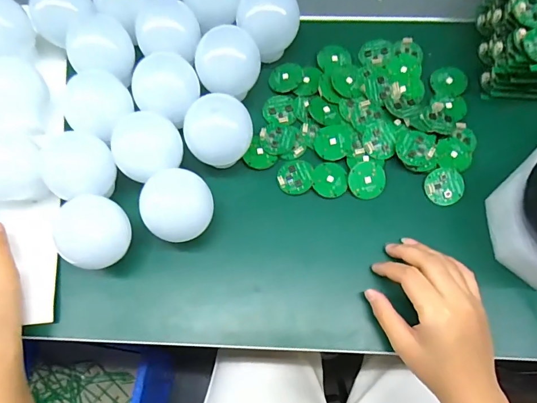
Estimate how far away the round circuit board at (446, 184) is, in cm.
36.9
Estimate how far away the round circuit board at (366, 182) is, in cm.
36.8
